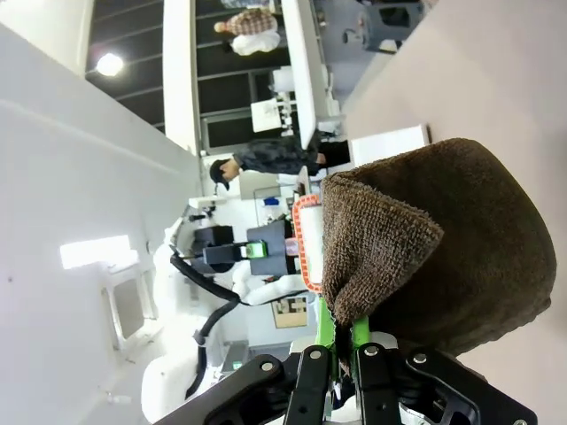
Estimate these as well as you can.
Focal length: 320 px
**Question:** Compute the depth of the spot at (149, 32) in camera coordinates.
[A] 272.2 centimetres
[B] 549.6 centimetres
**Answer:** B

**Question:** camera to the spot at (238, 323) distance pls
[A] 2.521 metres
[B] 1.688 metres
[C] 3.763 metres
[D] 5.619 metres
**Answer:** D

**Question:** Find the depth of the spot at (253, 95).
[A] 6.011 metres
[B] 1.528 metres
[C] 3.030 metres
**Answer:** A

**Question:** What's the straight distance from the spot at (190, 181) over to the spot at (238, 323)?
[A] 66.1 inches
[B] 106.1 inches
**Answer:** B

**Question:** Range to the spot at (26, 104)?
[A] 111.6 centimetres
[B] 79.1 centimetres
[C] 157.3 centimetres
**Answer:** C

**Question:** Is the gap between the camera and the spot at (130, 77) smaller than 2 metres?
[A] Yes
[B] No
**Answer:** B

